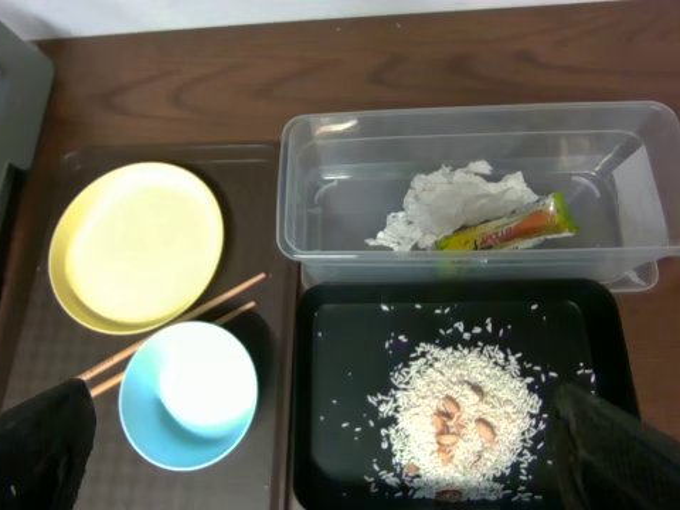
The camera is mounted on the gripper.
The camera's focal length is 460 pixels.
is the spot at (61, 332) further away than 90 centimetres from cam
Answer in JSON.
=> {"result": false}
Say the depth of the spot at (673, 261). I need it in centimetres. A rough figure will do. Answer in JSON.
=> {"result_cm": 44}
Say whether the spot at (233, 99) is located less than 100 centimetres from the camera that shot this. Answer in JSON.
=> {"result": true}
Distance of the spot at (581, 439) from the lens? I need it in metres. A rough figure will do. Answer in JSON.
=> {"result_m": 0.09}
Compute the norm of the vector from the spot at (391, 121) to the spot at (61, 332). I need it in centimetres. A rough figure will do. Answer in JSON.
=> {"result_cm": 38}
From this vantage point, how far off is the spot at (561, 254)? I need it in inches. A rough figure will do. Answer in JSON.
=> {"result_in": 14}
